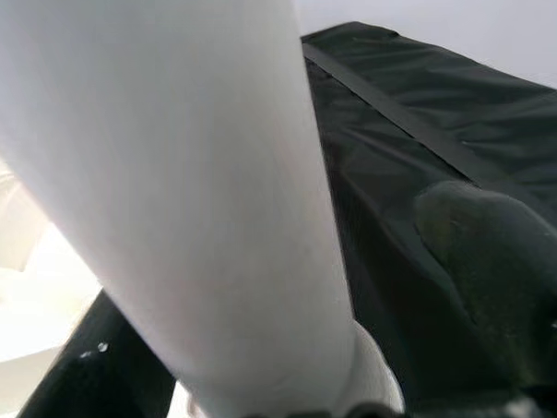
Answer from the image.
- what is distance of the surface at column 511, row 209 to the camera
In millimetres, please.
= 76
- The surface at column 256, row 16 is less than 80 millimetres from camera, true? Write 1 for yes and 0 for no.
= 1
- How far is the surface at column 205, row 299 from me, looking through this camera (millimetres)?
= 65
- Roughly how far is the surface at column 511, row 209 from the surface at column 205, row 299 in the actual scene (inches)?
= 2.5
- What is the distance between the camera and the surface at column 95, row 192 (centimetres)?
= 5.7
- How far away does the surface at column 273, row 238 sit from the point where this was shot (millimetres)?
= 64
